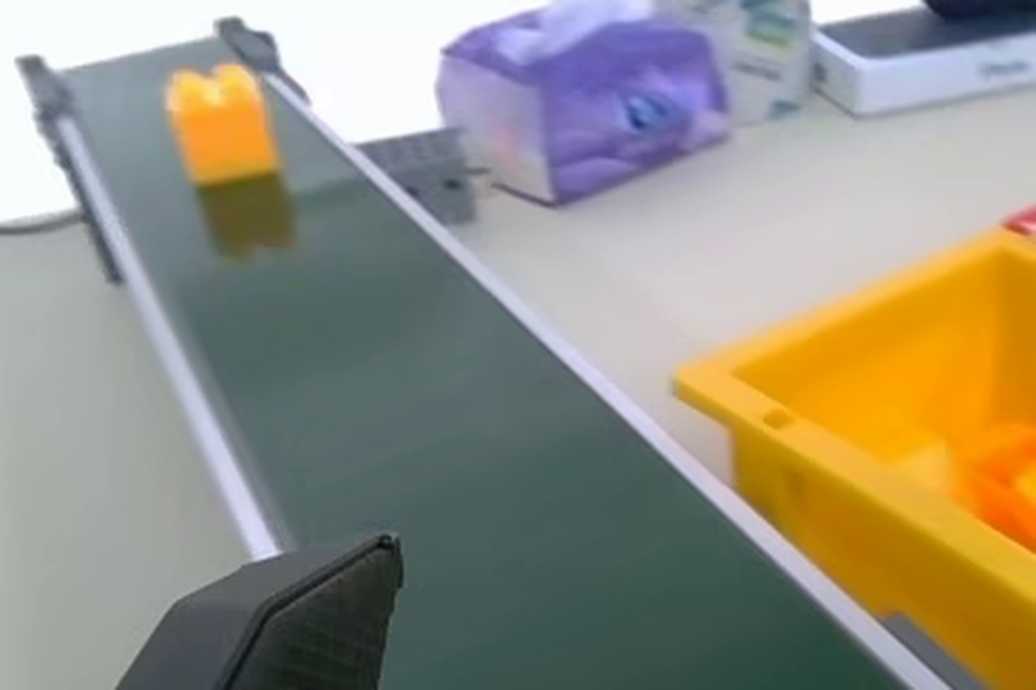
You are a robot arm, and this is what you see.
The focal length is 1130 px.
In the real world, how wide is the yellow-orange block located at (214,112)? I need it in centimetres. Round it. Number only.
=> 3
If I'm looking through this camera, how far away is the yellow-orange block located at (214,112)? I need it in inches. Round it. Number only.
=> 16
